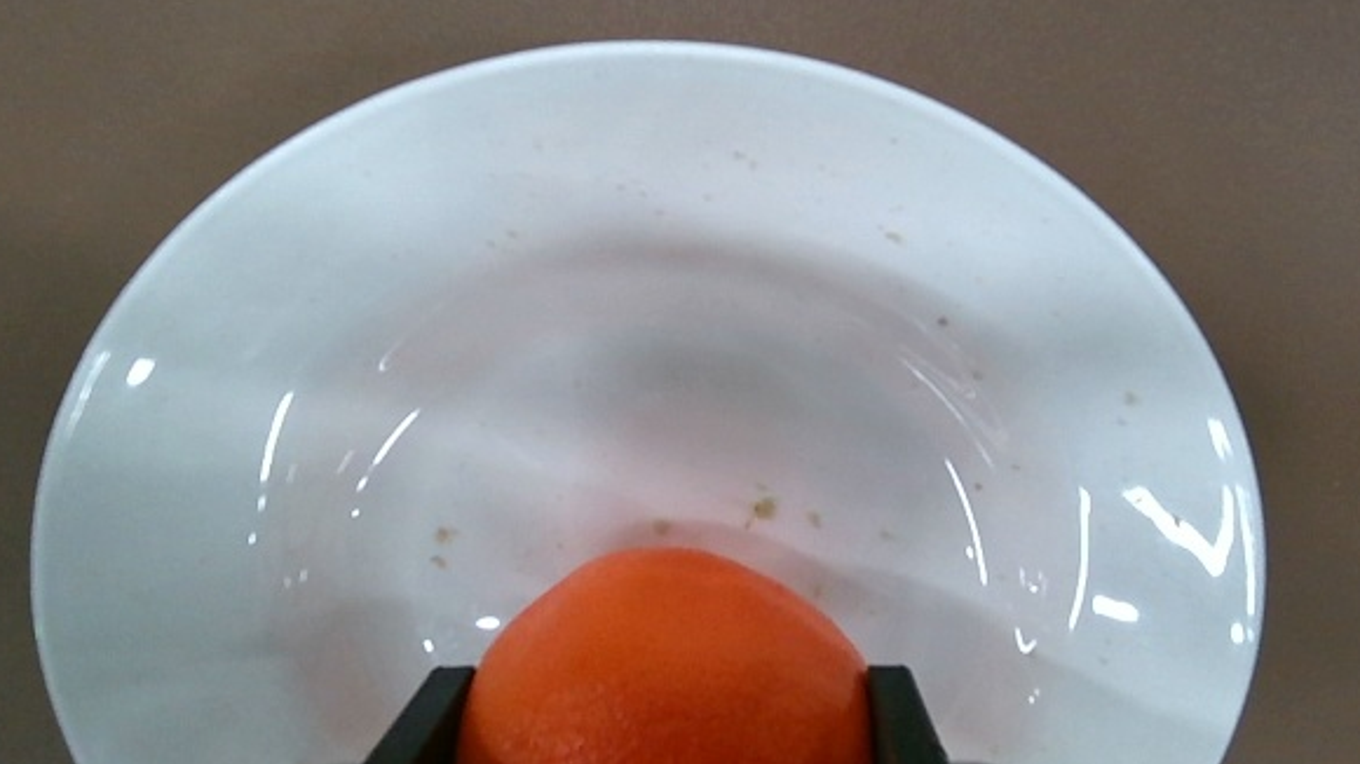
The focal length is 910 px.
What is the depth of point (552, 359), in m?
0.177
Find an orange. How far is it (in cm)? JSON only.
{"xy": [664, 737], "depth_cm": 12.6}
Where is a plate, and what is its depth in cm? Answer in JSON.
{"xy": [556, 305], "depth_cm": 17.2}
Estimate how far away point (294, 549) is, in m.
0.185
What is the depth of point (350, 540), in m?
0.187
